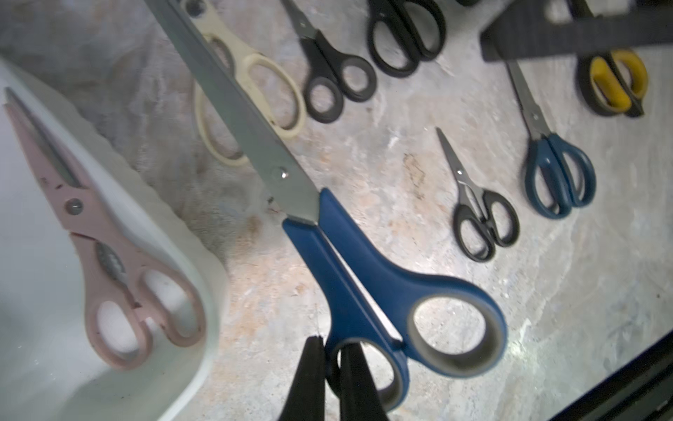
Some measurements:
Quick one: depth of the pink scissors at (89, 222)? Use cm. Roughly is fine.
Answer:
17 centimeters
So which is further, the storage box at (211, 302) or the counter at (383, 164)?
Answer:
the counter
depth of the blue-handled scissors at (383, 265)
Use cm. Roughly is fine.
Answer:
9 centimeters
Looking at this photo, is the surface at (552, 274) or the surface at (296, 380) farther from where the picture was taken?
Answer:
the surface at (552, 274)
Which is closest to the camera between the surface at (199, 200) and the surface at (561, 393)?
Answer:
the surface at (199, 200)
